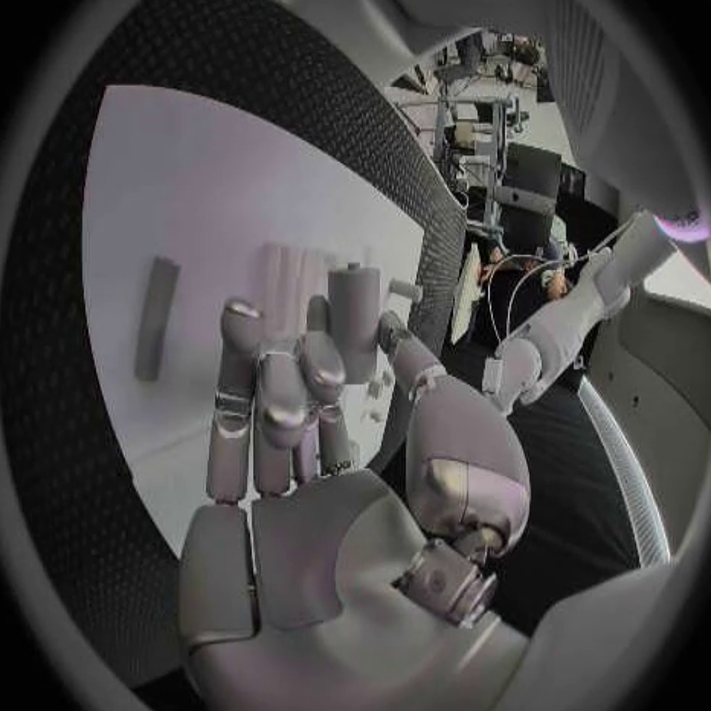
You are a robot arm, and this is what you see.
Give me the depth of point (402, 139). 20.3 cm.
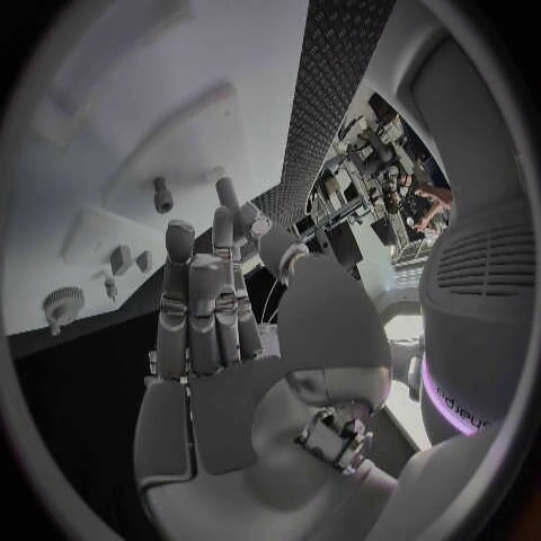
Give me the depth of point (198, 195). 13.8 cm.
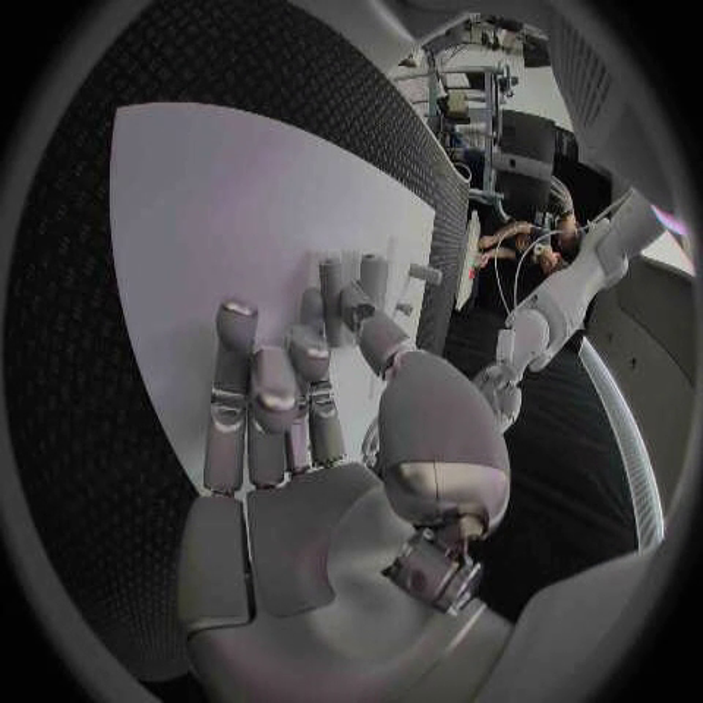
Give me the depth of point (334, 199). 13.1 cm.
